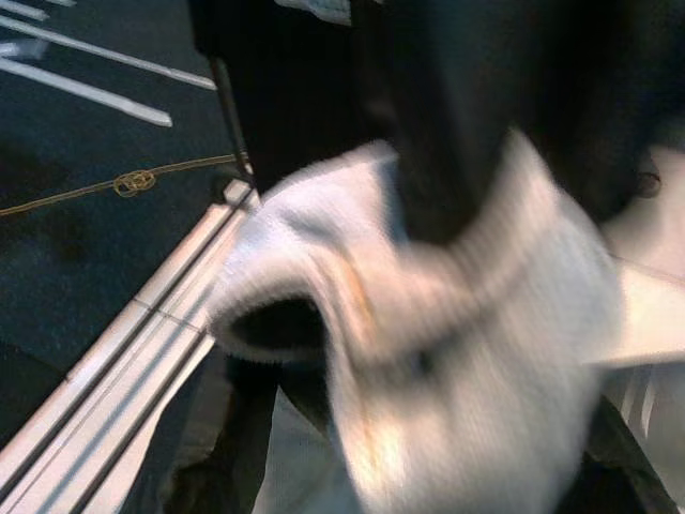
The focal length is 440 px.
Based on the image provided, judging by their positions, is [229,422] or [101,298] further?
[101,298]

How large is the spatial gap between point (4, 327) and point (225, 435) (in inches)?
39.65

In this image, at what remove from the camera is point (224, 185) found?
99.7 cm

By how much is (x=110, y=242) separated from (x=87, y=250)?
0.049 meters

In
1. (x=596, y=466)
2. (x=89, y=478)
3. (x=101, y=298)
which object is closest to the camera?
(x=596, y=466)

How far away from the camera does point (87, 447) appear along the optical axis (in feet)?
2.418

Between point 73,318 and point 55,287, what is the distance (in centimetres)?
8.9

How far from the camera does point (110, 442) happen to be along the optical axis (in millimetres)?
742

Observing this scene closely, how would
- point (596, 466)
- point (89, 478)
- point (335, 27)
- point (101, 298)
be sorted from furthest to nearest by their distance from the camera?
point (101, 298), point (89, 478), point (335, 27), point (596, 466)

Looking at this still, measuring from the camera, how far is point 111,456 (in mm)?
730

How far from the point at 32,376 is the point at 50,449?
5.52 inches

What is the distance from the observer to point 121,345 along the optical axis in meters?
0.834

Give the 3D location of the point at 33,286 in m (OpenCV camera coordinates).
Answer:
(-0.637, 0.059, 0.881)

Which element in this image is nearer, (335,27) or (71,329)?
(335,27)

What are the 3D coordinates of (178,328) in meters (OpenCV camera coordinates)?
(-0.337, 0.141, 0.866)

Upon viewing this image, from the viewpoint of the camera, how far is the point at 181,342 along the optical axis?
2.793 feet

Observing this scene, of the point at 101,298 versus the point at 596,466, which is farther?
the point at 101,298

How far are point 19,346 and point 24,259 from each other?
203 millimetres

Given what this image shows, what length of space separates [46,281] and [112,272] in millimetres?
129

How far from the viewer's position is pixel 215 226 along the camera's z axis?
99.8 cm

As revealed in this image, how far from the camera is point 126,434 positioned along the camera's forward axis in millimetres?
751

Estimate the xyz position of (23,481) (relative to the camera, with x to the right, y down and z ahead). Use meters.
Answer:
(-0.519, 0.358, 0.699)

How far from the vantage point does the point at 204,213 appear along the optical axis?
39.74 inches
